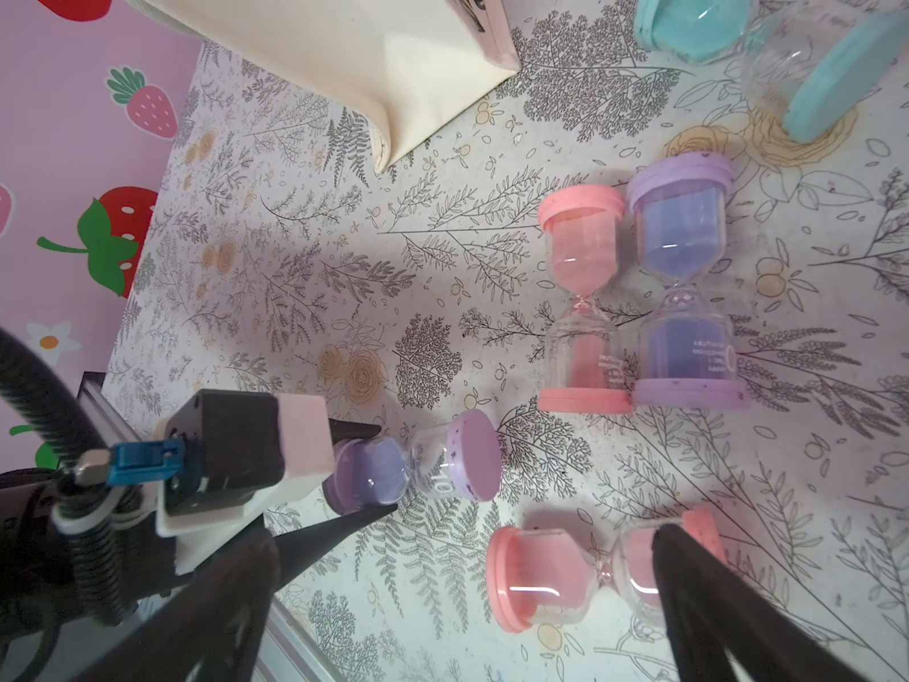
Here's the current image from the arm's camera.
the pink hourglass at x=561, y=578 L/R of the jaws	right
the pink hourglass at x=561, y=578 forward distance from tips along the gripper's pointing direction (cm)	4.8
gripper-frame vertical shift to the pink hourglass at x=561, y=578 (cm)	down 8.4
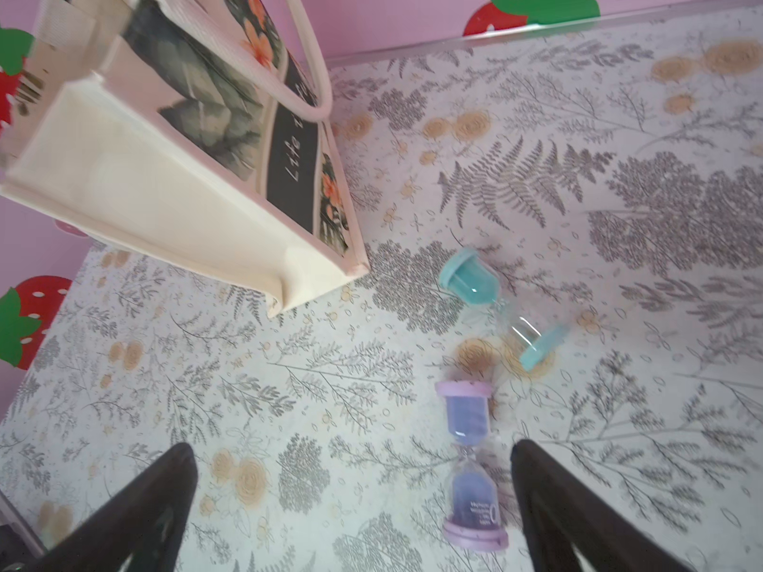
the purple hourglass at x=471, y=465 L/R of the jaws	right
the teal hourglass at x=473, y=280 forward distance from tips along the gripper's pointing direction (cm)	18.5
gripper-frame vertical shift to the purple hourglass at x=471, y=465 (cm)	down 13.5
